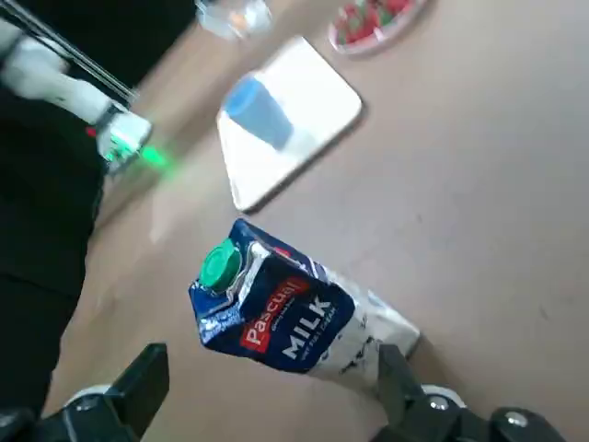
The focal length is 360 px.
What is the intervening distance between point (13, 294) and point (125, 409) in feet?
2.960

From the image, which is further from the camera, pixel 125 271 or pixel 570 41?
pixel 125 271

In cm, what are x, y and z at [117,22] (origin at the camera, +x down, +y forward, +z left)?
(-83.3, 147.2, 74.3)

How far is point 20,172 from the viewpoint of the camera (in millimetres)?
987

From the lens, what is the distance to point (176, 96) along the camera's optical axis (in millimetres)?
1291

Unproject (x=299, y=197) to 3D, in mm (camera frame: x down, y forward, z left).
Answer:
(-37, 535, -6)

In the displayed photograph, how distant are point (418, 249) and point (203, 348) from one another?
1.058ft

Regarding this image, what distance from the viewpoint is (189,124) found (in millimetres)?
1037

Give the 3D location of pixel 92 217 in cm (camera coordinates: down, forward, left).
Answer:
(-1.5, 111.8, 64.1)

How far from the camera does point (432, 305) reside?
0.329 metres

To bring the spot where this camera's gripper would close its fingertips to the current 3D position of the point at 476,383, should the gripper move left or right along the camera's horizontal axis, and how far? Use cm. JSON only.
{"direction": "right", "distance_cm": 14.9}

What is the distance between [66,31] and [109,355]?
142.2 centimetres

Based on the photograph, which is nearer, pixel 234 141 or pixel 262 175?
pixel 262 175

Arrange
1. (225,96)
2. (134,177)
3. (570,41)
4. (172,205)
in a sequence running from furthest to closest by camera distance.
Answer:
1. (134,177)
2. (225,96)
3. (172,205)
4. (570,41)

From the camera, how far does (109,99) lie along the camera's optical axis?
1138mm

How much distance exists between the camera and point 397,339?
0.939 ft

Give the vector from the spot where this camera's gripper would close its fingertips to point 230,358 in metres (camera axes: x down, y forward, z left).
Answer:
(0.120, 0.300, 0.075)

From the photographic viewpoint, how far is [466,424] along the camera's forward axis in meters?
0.091

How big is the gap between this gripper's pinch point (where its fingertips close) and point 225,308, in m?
0.060

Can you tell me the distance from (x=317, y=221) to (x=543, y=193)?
0.837 feet

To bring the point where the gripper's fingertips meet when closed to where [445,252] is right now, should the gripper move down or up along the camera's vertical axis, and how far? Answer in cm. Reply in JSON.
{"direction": "up", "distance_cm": 2.5}

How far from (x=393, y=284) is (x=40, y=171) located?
111.4 centimetres

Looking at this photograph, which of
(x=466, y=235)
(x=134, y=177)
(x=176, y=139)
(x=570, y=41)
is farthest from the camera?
(x=134, y=177)

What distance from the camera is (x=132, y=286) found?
735 mm

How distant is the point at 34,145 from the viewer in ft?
3.513

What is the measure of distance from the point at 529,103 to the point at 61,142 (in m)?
1.297
